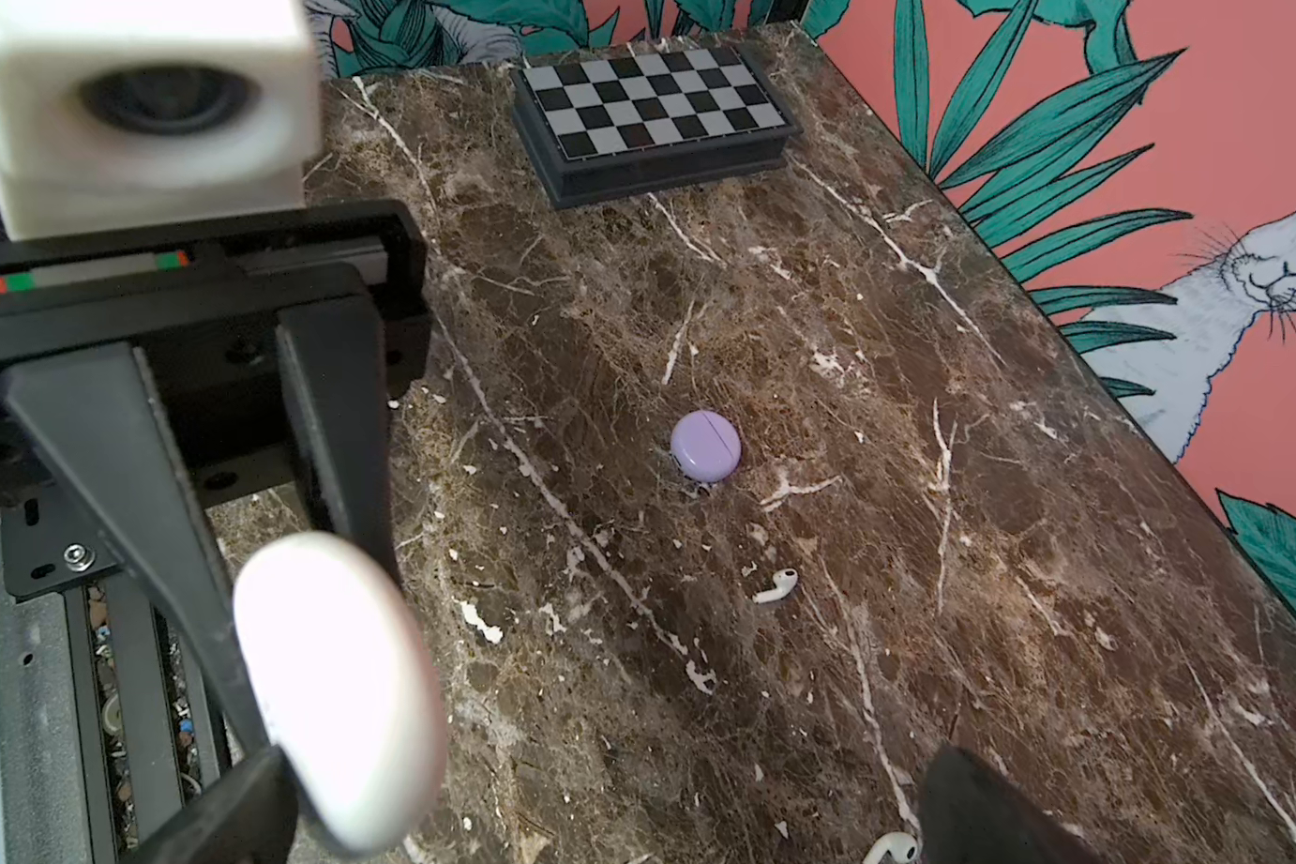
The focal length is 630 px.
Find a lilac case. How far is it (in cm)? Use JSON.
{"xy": [704, 444], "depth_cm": 43.7}
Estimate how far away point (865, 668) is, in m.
0.406
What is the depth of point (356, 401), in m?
0.131
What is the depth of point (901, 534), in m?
0.457
